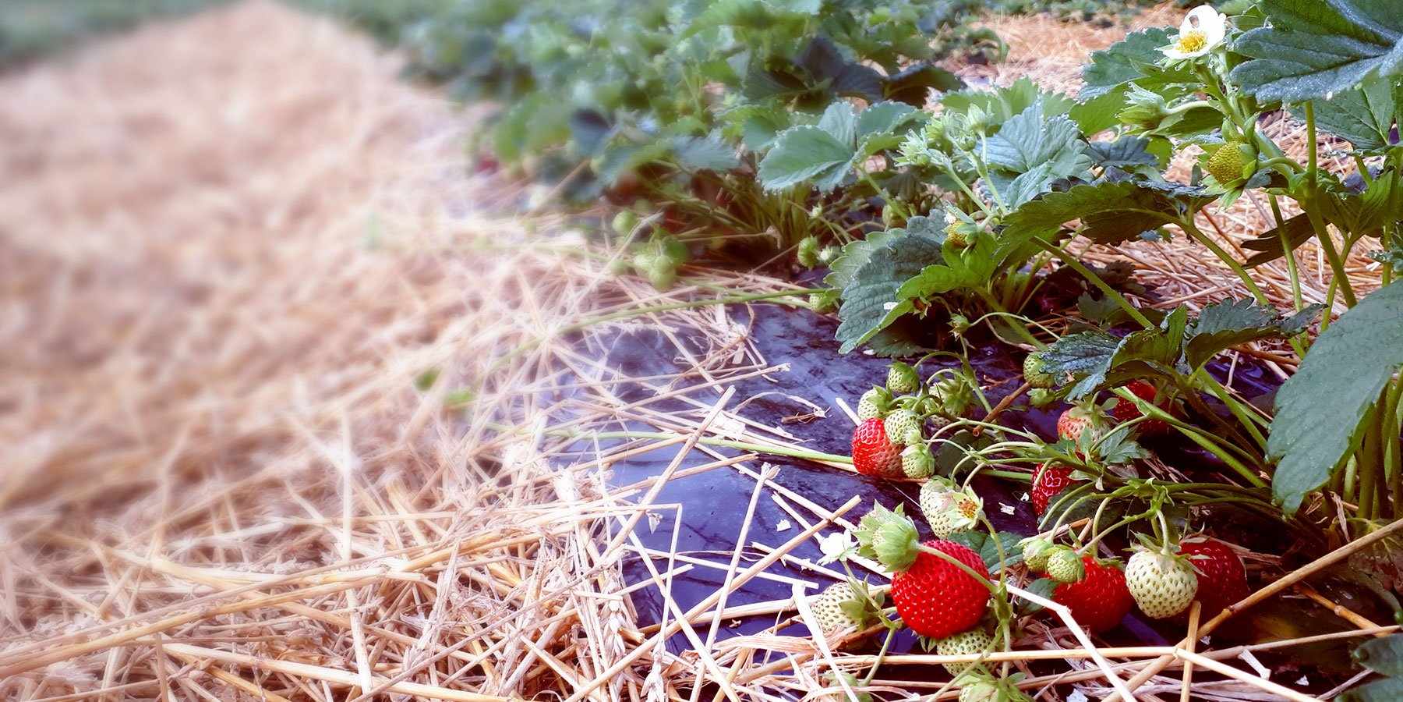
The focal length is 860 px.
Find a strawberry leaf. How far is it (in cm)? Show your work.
Position in the image: (1239, 327)
Endpoints: (1185, 343), (1320, 308)
Size in pixels = √((1320 − 1185)² + (343 − 308)²) = 139 px
Actual size ≈ 5.0 cm
Distance from the camera = focal length × actual size / size in pixels = 860 × 5.0 / 139 = 30.9 cm
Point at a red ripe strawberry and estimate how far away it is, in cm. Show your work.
Position in the image: (940, 591)
Endpoints: (902, 621), (982, 559)
Size in pixels = √((982 − 902)² + (621 − 559)²) = 101 px
Actual size ≈ 3.5 cm
Distance from the camera = focal length × actual size / size in pixels = 860 × 3.5 / 101 = 29.8 cm
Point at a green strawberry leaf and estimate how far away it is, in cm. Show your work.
Position in the image: (1107, 210)
Endpoints: (1006, 221), (1211, 198)
Size in pixels = √((1211 − 1006)² + (221 − 198)²) = 206 px
Actual size ≈ 7.7 cm
Distance from the camera = focal length × actual size / size in pixels = 860 × 7.7 / 206 = 32.1 cm
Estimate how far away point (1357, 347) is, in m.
0.258
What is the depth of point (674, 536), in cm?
40.6
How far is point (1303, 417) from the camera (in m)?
0.261
